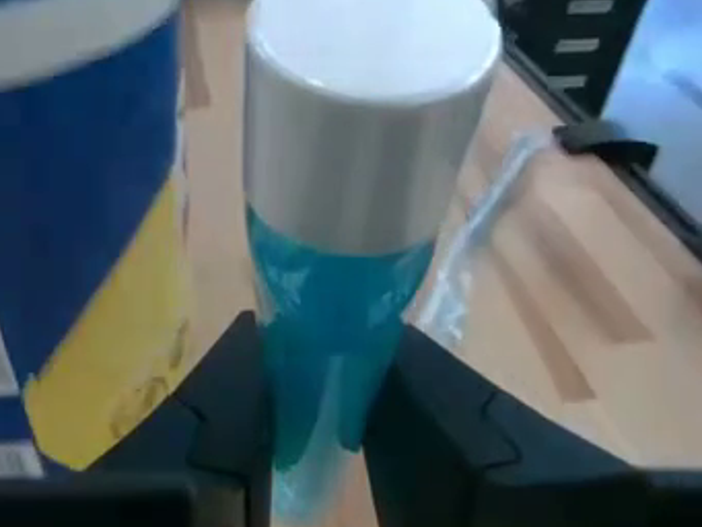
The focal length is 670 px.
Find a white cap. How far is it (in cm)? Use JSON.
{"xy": [359, 221], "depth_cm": 5.9}
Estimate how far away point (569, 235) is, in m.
0.349
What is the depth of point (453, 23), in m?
0.056
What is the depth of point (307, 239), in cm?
6.2
